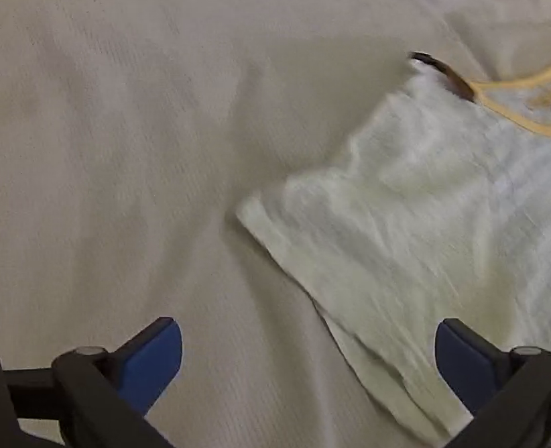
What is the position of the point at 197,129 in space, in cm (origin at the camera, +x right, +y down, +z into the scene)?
(-5.3, -6.3, 32.8)

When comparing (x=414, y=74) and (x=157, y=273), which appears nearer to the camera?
(x=157, y=273)

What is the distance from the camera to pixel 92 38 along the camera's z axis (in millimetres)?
349

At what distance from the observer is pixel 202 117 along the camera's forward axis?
333 mm

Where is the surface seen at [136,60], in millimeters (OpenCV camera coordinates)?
(-104, -119, 347)

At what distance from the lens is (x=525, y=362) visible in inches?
3.56

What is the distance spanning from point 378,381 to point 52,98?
278 millimetres

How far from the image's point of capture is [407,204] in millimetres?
316

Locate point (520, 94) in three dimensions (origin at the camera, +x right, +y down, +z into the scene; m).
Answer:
(0.223, -0.118, 0.409)

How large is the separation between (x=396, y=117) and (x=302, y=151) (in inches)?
3.02

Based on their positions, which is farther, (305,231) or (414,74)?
(414,74)

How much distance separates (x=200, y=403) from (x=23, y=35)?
303 millimetres

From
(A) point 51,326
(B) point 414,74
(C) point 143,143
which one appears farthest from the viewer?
(B) point 414,74

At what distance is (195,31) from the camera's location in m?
0.374

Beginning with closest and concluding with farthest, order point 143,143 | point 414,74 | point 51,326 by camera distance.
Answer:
1. point 51,326
2. point 143,143
3. point 414,74

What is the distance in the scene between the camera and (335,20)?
413 millimetres

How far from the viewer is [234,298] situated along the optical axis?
27.7cm

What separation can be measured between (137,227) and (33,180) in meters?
0.076

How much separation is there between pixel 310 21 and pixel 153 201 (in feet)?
0.722

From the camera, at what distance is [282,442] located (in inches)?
9.47

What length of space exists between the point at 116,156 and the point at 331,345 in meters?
0.175

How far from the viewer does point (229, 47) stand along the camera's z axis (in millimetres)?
372

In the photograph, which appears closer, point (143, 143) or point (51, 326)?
point (51, 326)
